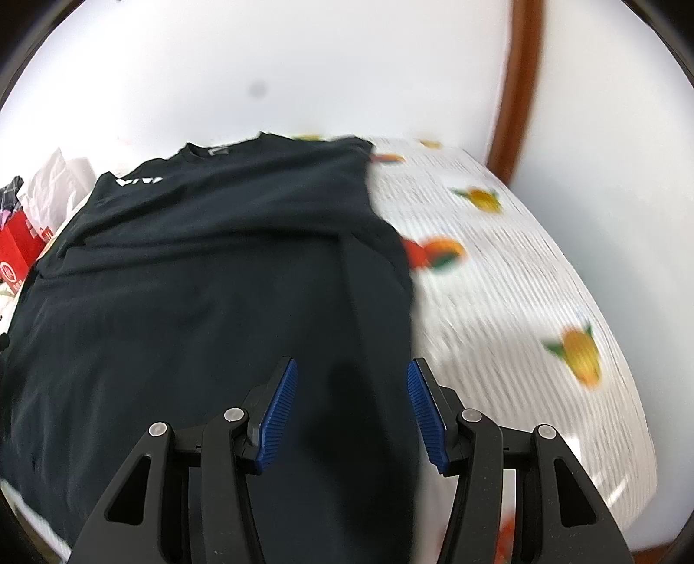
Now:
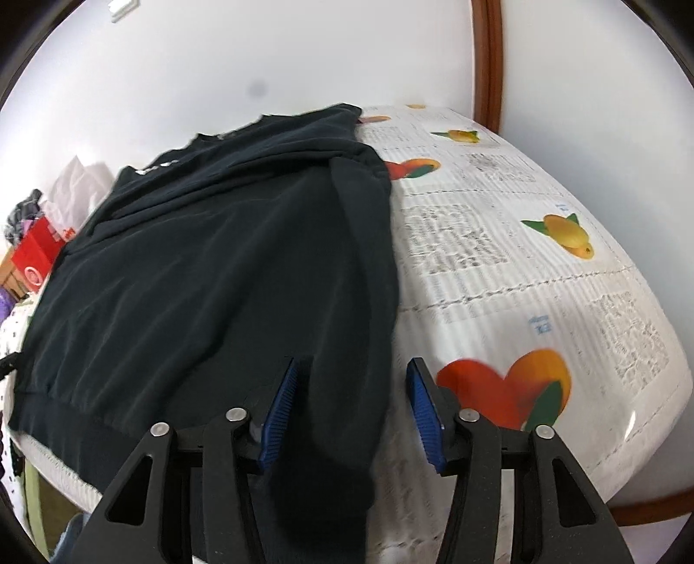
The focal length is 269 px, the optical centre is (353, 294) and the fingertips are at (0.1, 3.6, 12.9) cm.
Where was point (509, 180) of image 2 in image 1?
[532, 276]
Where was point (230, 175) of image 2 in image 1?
[220, 233]
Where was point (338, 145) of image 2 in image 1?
[351, 218]
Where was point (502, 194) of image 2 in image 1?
[526, 299]
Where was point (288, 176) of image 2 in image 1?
[289, 245]
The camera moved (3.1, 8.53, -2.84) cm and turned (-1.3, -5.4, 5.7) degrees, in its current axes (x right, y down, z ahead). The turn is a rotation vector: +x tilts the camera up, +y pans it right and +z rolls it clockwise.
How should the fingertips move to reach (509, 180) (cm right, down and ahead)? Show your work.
In image 1: (532, 276)
Lens distortion: too large to triangulate
Depth ≈ 24.5 cm
Right of the camera ≈ 17.5 cm
Down from the camera ≈ -12.8 cm
From the fingertips = (right, down, depth) − fingertips = (17.5, -12.8, 24.5) − (0.1, 3.6, 12.9) = (17.4, -16.4, 11.6) cm
Between the fingers? no
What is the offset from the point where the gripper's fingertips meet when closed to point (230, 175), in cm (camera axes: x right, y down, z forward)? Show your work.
In image 1: (220, 233)
Lens distortion: too large to triangulate
Depth ≈ 25.0 cm
Right of the camera ≈ -13.5 cm
Down from the camera ≈ -13.0 cm
From the fingertips = (right, down, depth) − fingertips = (-13.5, -13.0, 25.0) − (0.1, 3.6, 12.9) = (-13.6, -16.6, 12.1) cm
Between the fingers? no
